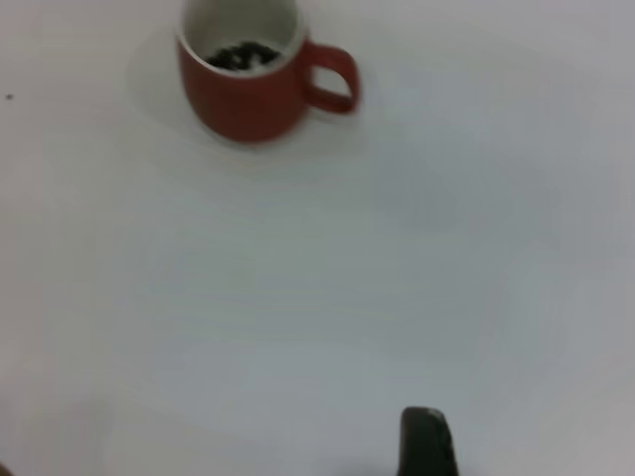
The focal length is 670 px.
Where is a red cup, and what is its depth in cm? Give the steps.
Position in the image: (243, 83)
Edges: (180, 71), (357, 71)
Apparent size = 357 - 180 = 177 px
Physical size: about 11.8 cm
Distance from the camera = focal length * physical size / apparent size = 670 * 11.8 / 177 = 44.7 cm
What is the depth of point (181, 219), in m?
0.48
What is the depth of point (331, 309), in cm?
46.7
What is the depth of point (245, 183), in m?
0.49
